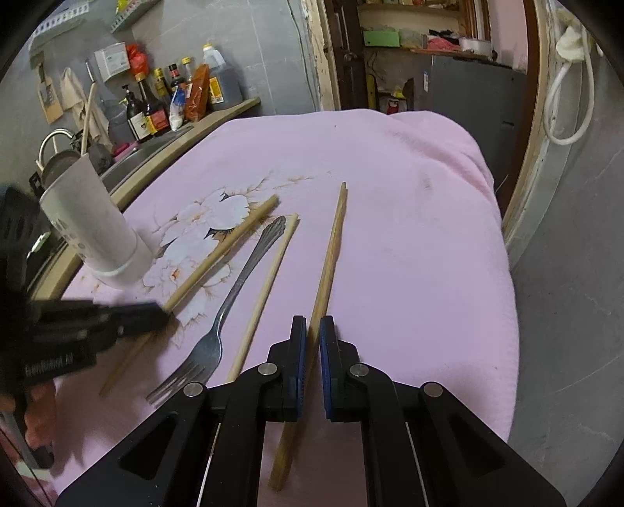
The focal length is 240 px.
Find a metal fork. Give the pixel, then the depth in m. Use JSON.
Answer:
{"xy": [234, 289], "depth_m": 0.168}

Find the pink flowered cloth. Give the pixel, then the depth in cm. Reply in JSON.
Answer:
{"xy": [410, 218], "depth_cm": 17.9}

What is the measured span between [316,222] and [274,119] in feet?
1.012

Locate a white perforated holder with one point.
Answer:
(92, 218)

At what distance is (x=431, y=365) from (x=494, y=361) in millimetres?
41

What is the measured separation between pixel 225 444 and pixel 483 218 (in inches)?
8.85

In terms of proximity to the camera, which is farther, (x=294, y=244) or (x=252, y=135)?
(x=252, y=135)

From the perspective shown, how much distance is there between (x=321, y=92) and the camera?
60.8 cm

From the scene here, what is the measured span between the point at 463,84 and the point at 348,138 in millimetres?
876

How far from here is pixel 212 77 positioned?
0.538 metres

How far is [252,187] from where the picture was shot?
0.249m

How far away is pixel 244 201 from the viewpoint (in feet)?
0.769

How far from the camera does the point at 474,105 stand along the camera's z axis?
0.681m

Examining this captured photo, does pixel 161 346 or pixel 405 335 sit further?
pixel 161 346

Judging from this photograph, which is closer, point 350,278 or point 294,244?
point 350,278

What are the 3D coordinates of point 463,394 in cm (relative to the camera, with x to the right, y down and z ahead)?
(8.0, 7.0, 9.2)

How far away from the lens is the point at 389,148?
0.829 feet

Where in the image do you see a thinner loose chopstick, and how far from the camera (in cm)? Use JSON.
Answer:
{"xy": [267, 289], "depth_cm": 16.4}

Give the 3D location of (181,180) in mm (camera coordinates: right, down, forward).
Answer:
(-193, -120, 309)

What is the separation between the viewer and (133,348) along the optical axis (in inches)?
5.54

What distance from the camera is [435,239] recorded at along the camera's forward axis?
16.1cm
